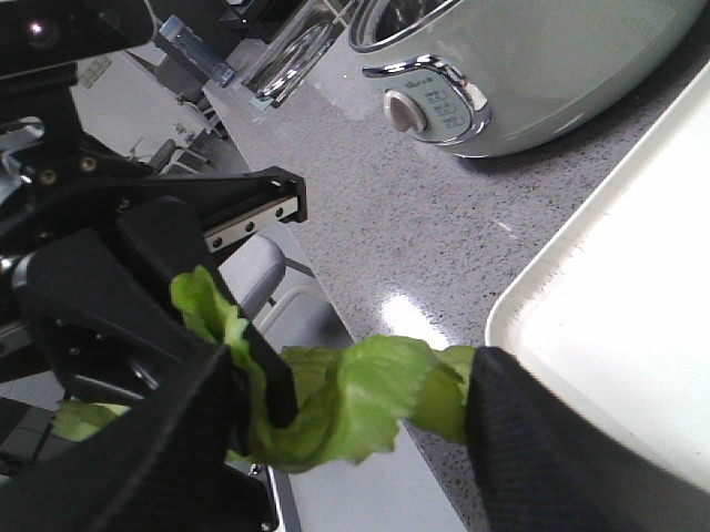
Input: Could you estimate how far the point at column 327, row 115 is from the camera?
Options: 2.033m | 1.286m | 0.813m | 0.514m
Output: 0.813m
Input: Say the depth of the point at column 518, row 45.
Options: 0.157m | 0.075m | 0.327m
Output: 0.327m
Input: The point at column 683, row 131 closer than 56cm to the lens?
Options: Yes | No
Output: Yes
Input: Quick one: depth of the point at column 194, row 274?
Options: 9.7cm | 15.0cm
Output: 15.0cm
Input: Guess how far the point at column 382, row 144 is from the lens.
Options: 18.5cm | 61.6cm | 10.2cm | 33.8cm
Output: 61.6cm
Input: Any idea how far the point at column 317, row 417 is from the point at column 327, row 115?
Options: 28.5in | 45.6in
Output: 28.5in
